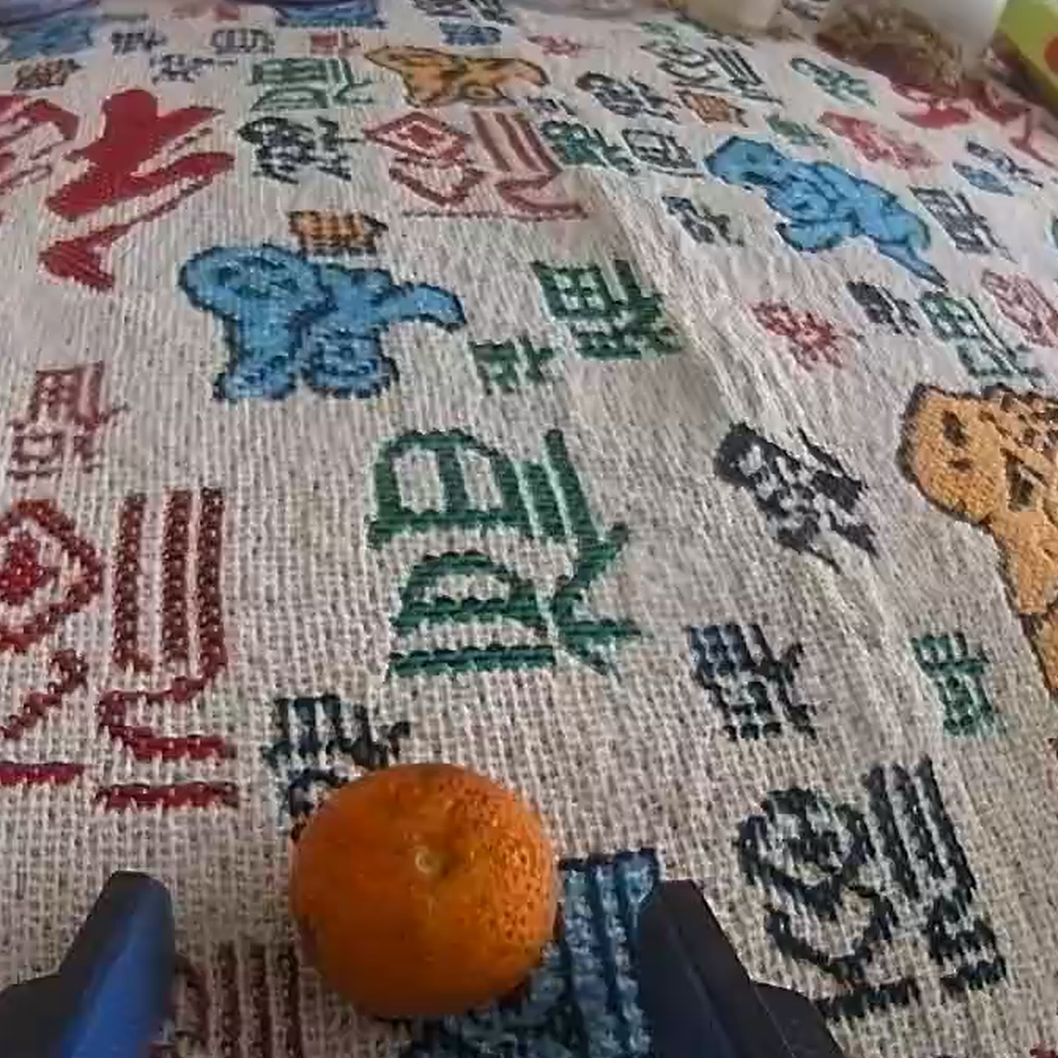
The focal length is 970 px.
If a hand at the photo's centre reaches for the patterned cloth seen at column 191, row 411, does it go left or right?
Left

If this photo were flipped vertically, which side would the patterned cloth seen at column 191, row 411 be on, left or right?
Left

